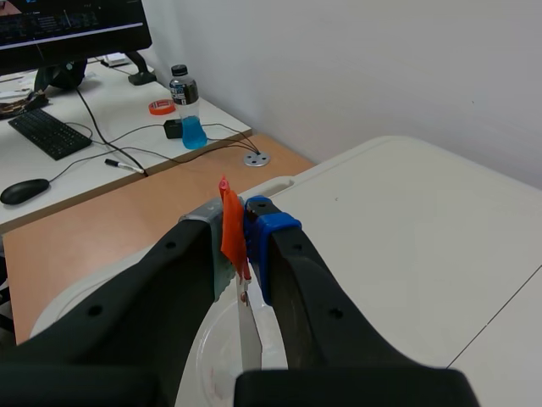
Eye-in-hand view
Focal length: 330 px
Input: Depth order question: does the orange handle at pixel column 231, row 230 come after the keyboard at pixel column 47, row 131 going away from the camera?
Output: No
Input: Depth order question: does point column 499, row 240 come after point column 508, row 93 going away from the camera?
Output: No
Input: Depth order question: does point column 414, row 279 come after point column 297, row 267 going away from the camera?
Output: Yes
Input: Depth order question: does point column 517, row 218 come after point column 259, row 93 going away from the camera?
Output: No
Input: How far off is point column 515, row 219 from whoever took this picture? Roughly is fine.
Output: 38 cm
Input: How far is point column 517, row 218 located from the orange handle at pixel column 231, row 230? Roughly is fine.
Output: 39 cm
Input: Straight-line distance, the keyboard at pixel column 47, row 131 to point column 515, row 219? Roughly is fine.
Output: 121 cm
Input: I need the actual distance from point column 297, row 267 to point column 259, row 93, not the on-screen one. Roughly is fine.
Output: 90 cm
